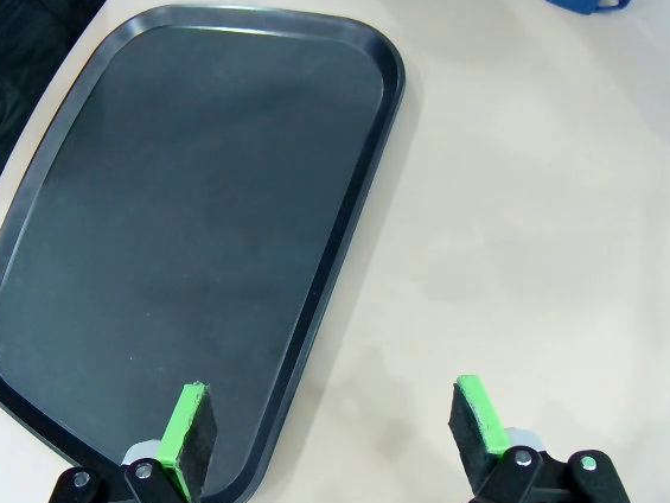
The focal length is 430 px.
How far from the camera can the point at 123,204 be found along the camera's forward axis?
27.1 cm

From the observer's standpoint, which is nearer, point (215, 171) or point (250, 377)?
point (250, 377)

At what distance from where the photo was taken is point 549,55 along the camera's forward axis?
27.0cm

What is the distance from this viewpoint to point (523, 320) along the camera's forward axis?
0.739ft

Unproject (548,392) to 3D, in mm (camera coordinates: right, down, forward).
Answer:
(121, 78, 213)

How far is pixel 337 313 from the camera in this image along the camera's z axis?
0.24m

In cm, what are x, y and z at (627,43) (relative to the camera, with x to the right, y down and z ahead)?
(24.2, -17.6, 26.7)

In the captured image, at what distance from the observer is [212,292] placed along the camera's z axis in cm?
24.6

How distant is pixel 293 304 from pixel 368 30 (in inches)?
7.56

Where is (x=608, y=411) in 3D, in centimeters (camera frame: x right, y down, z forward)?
(16.2, 9.2, 20.4)

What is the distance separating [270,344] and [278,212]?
78mm

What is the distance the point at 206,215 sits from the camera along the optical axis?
260 millimetres

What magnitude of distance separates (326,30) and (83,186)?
21.2 centimetres

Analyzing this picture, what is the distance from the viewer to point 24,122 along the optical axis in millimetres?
370

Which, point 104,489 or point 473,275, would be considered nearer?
point 104,489

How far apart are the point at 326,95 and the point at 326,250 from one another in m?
0.11

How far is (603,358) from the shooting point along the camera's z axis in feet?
0.70

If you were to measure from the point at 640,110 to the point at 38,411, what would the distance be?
48.9cm

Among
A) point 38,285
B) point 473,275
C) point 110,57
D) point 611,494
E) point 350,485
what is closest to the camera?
point 611,494

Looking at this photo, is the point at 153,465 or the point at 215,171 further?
the point at 215,171

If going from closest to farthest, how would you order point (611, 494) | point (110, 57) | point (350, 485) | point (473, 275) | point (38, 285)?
1. point (611, 494)
2. point (350, 485)
3. point (473, 275)
4. point (38, 285)
5. point (110, 57)

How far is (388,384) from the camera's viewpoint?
22.5cm

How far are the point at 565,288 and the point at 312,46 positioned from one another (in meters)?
0.23
